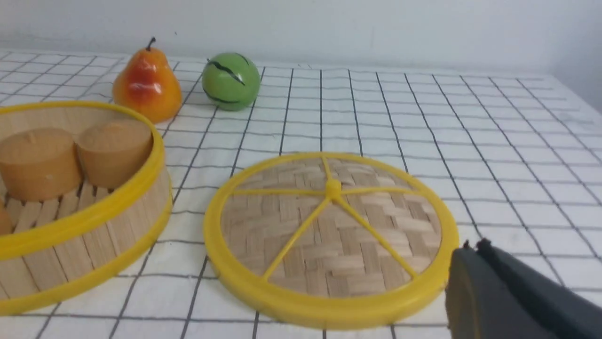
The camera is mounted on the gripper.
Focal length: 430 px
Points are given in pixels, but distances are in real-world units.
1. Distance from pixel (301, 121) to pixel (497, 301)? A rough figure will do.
approx. 504mm
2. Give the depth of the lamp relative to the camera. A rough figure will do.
not in frame
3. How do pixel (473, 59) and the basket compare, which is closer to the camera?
the basket
